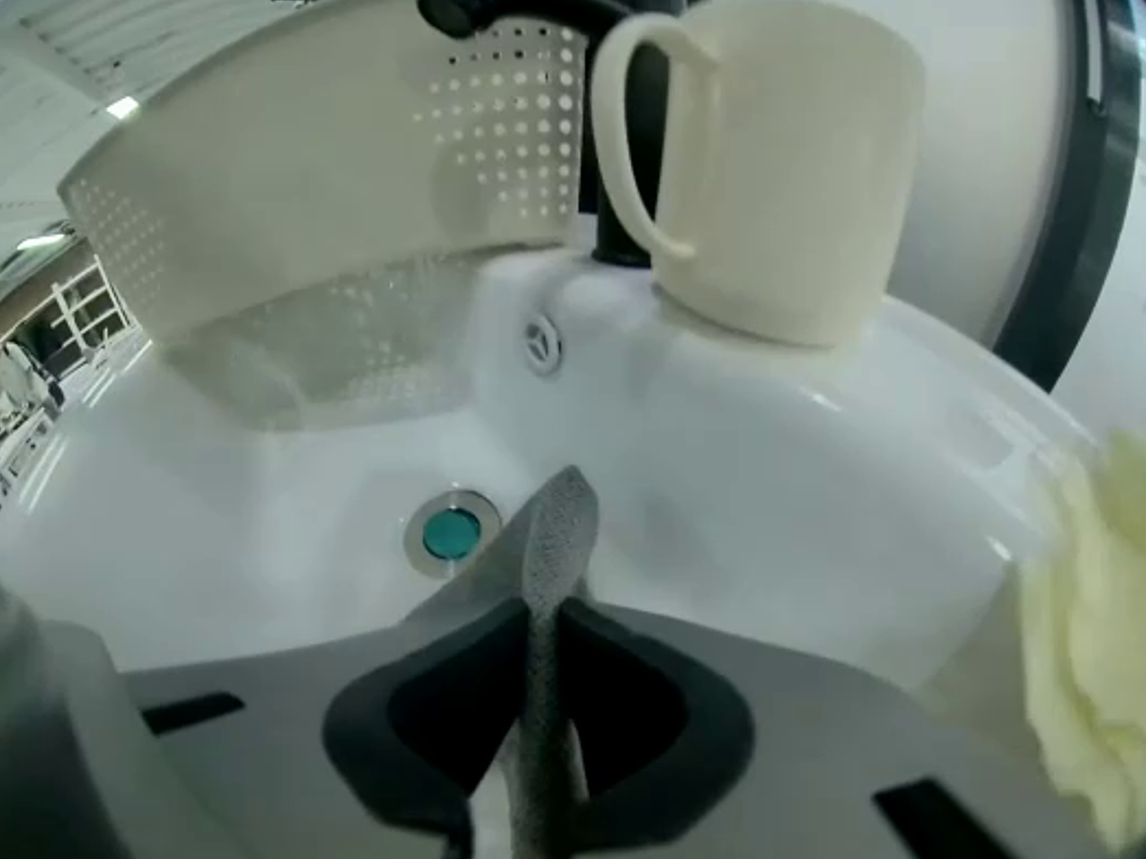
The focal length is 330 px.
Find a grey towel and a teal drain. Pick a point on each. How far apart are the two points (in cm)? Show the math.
Grey towel: at (557, 524), depth: about 12.3 cm
Teal drain: at (452, 533), depth: about 19.2 cm
Offset in the image plane: about 6.5 cm
Depth offset = 19.2 - 12.3 = 6.9 cm
Straight-line distance = sqrt(offset in the image plane^2 + depth offset^2) = sqrt(6.5^2 + 6.9^2) = 9.5 cm
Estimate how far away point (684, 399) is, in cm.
12.6
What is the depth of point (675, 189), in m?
0.102
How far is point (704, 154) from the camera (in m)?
0.084
